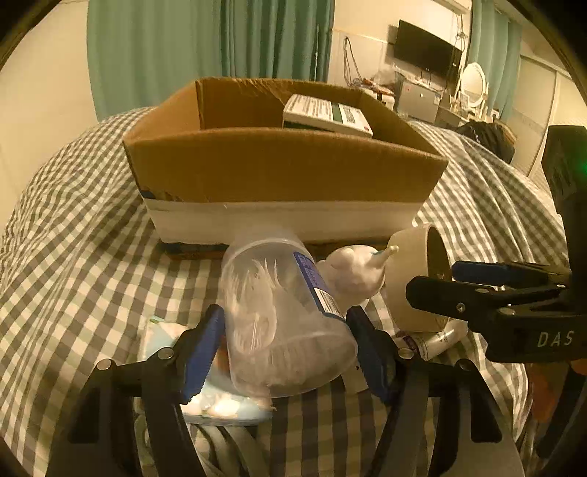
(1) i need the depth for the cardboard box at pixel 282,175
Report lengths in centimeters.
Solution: Depth: 12.0 centimeters.
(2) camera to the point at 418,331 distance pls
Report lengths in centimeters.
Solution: That's 12.8 centimeters.
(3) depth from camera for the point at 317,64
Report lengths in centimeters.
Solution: Approximately 150.9 centimeters.
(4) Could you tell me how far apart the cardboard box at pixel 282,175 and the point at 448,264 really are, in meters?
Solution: My estimate is 0.153 meters.
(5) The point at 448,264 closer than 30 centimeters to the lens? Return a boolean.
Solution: true
